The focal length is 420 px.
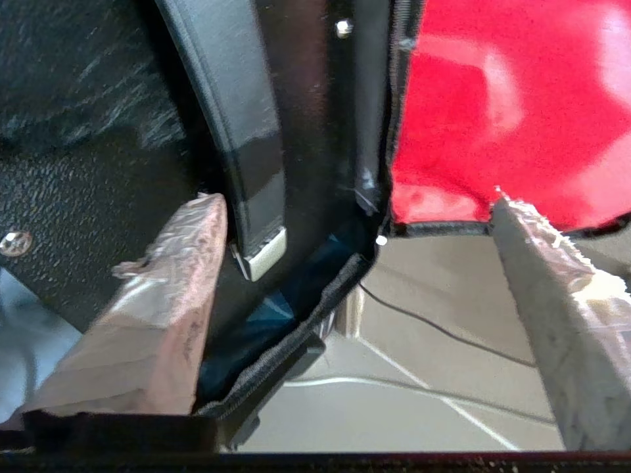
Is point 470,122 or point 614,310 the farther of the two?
point 470,122

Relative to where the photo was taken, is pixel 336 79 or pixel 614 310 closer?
pixel 614 310

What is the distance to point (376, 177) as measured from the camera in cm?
26.1

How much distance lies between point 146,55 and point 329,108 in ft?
0.32

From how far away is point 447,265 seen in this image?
18.21 inches

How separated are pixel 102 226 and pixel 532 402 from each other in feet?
1.77

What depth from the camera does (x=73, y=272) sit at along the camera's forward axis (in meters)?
0.13

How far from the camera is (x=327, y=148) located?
0.22 m

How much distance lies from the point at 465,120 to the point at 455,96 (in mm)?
16

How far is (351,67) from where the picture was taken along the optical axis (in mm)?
195

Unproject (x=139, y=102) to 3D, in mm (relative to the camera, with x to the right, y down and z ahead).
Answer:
(-50, -38, 122)

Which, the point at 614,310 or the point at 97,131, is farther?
the point at 97,131

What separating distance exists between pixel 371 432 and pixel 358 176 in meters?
0.49

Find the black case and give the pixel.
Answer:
(55, 151)

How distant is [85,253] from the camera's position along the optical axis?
0.435ft

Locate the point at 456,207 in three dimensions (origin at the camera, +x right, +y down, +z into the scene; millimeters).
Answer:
(95, -19, 281)

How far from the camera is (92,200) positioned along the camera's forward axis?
0.13 meters

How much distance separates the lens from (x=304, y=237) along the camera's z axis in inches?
9.90
